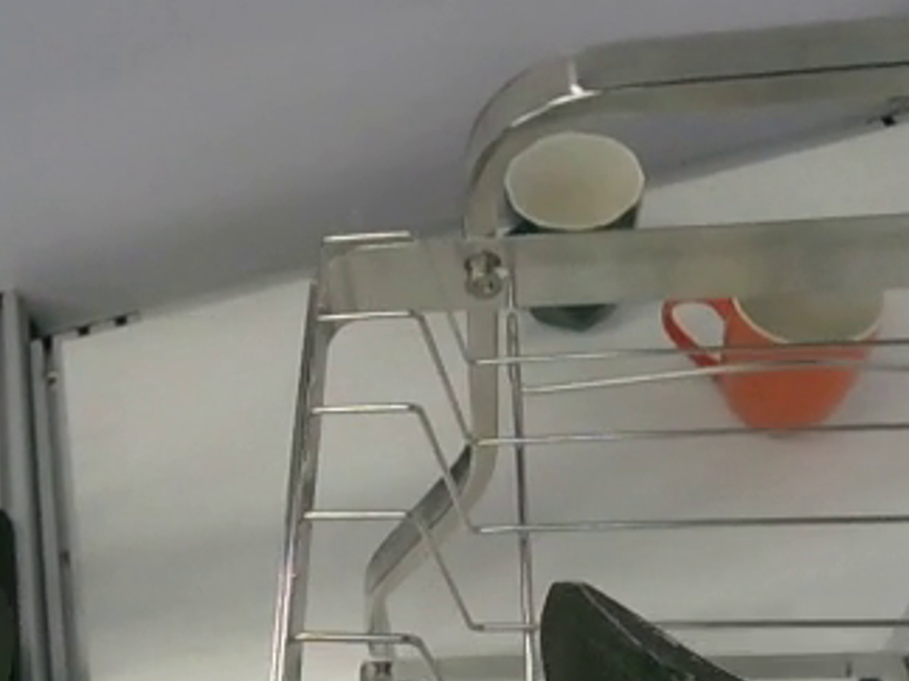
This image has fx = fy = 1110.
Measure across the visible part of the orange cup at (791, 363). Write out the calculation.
Real size ≈ 10.5 cm
Endpoints: (693, 363), (865, 363)
Size in the image = 865 − 693 = 172 px
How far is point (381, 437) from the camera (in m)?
0.727
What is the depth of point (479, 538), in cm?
67.4
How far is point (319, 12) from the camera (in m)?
0.720
